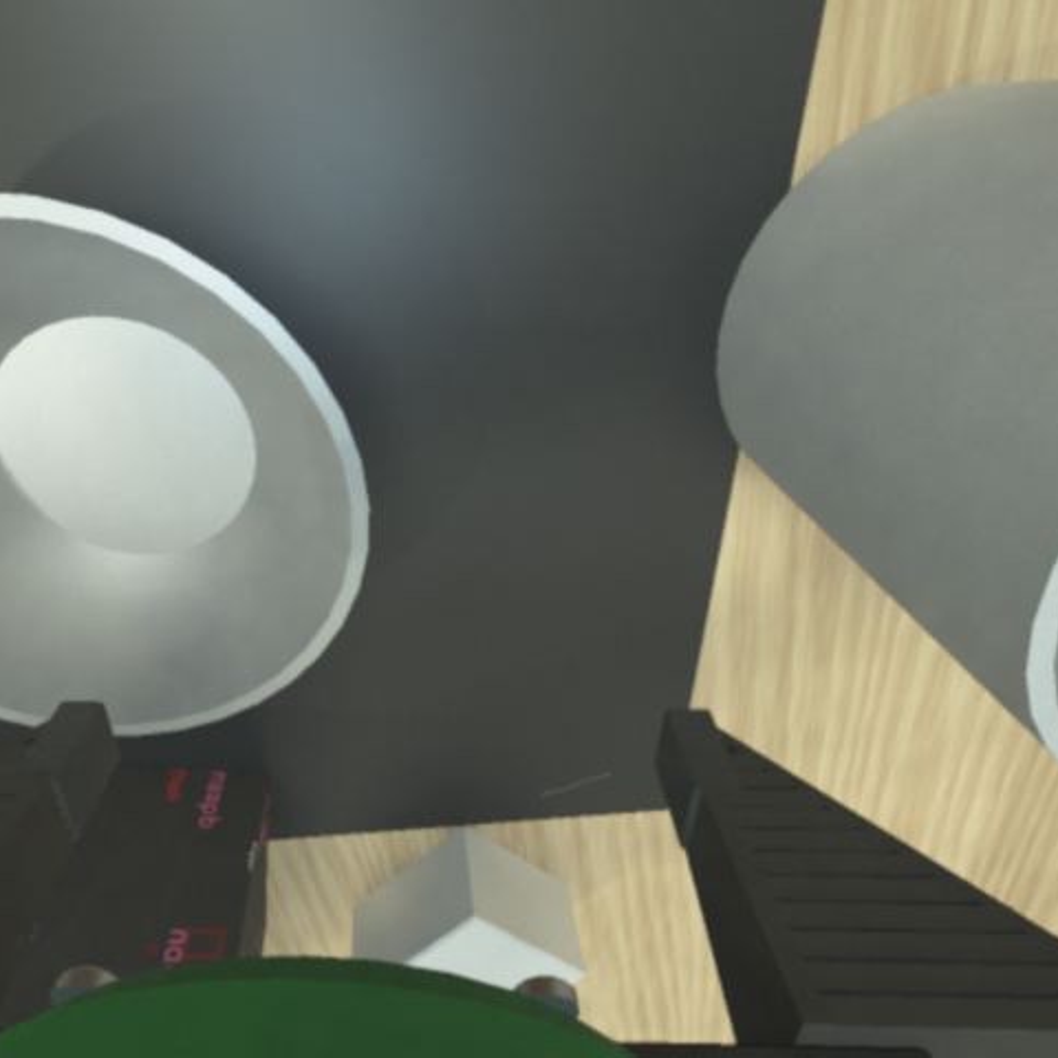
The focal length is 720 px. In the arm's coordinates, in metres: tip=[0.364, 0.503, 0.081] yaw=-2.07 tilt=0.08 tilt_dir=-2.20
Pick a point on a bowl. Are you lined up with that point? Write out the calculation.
Bowl: at (45, 461)
Spot straight below the gripper: (384, 505)
Error right in the picture ≈ -0.071 m
Error up in the picture ≈ 0.016 m
Picture right, in the arm's axes = (cos(yaw), sin(yaw)) = (cos(-2.07), sin(-2.07)) = (-0.479, -0.878)
Picture up, in the arm's axes = (-sin(yaw), cos(yaw)) = (0.878, -0.479)
Move = error right × picture right + error up × picture up = -0.071 × (-0.479, -0.878) + 0.016 × (0.878, -0.479) = (0.048, 0.055) m
New position = tip + move = (0.364, 0.503) + (0.048, 0.055) = (0.412, 0.558) m
Distance to move = √(0.048² + 0.055²) = 0.073 m
Lined up (within 0.02 m)? 0.073 ≥ 0.02, so no
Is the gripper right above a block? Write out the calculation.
Block: at (472, 915)
Spot straight below the gripper: (384, 505)
Error right in the picture ≈ 0.020 m
Error up in the picture ≈ -0.114 m
Picture right, in the arm's axes = (cos(yaw), sin(yaw)) = (cos(-2.07), sin(-2.07)) = (-0.479, -0.878)
Picture up, in the arm's axes = (-sin(yaw), cos(yaw)) = (0.878, -0.479)
Move = error right × picture right + error up × picture up = 0.020 × (-0.479, -0.878) + (-0.114) × (0.878, -0.479) = (-0.110, 0.037) m
New position = tip + move = (0.364, 0.503) + (-0.110, 0.037) = (0.254, 0.540) m
Distance to move = √((-0.110)² + 0.037²) = 0.116 m
Lined up (within 0.02 m)? 0.116 ≥ 0.02, so no
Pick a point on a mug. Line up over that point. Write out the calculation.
Mug: at (973, 389)
Spot straight below the gripper: (384, 505)
Error right in the picture ≈ 0.073 m
Error up in the picture ≈ 0.050 m
Picture right, in the arm's axes = (cos(yaw), sin(yaw)) = (cos(-2.07), sin(-2.07)) = (-0.479, -0.878)
Picture up, in the arm's axes = (-sin(yaw), cos(yaw)) = (0.878, -0.479)
Move = error right × picture right + error up × picture up = 0.073 × (-0.479, -0.878) + 0.050 × (0.878, -0.479) = (0.009, -0.088) m
New position = tip + move = (0.364, 0.503) + (0.009, -0.088) = (0.373, 0.415) m
Distance to move = √(0.009² + (-0.088)²) = 0.088 m
Already lined up (within 0.02 m)? 0.088 ≥ 0.02, so no
